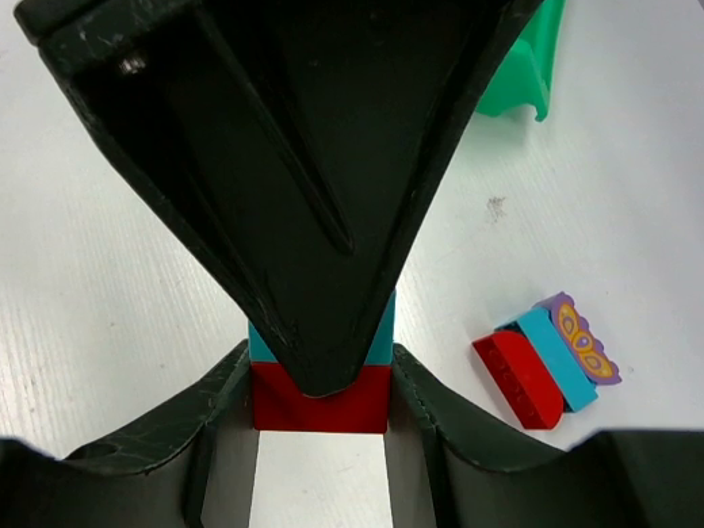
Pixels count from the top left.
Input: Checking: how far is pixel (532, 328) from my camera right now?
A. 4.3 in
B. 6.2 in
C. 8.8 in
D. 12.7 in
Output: D
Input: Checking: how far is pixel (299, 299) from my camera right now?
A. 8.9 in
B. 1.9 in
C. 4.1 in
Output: C
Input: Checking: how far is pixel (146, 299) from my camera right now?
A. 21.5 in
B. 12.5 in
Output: B
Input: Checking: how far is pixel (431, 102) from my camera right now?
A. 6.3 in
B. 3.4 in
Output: B
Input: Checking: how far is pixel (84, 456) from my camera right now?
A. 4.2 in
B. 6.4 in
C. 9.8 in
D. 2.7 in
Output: D
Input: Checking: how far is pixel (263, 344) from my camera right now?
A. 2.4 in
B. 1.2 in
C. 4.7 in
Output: C
